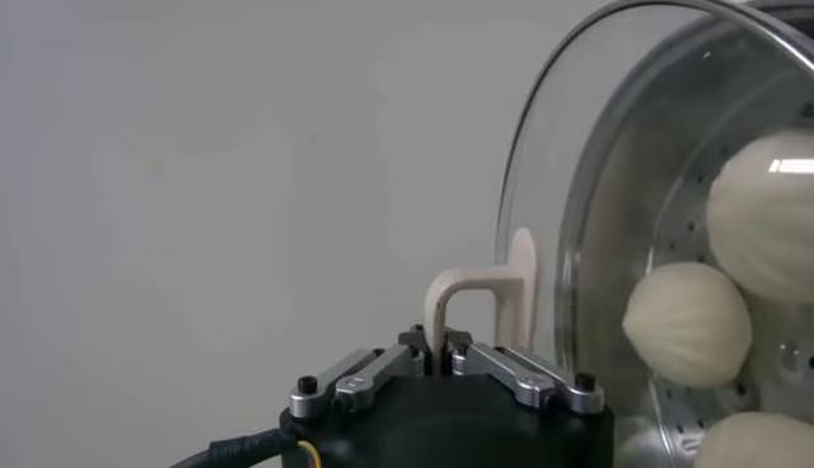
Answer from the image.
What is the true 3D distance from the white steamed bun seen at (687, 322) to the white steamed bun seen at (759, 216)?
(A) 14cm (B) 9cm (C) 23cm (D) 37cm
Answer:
B
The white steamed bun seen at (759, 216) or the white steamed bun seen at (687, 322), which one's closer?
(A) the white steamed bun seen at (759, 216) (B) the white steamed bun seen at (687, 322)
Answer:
A
